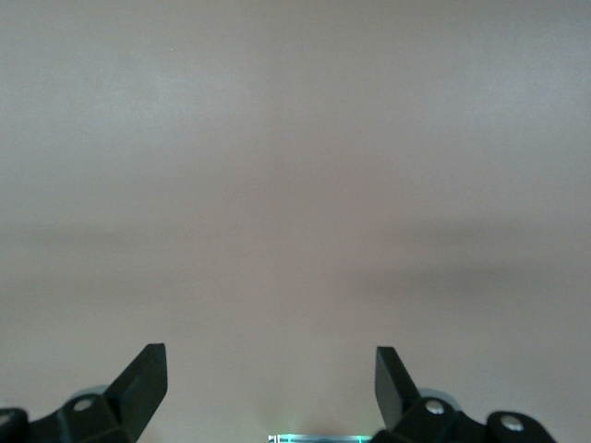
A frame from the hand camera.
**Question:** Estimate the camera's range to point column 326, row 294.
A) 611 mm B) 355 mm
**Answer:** A) 611 mm

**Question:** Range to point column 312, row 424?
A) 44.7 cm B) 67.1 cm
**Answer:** B) 67.1 cm

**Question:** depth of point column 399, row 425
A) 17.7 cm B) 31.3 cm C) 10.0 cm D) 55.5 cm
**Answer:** C) 10.0 cm

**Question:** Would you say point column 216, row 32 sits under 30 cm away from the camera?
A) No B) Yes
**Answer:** A) No

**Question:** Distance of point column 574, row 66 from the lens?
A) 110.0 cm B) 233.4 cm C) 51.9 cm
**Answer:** C) 51.9 cm

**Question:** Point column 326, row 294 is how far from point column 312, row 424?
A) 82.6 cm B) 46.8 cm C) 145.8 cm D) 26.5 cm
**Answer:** D) 26.5 cm

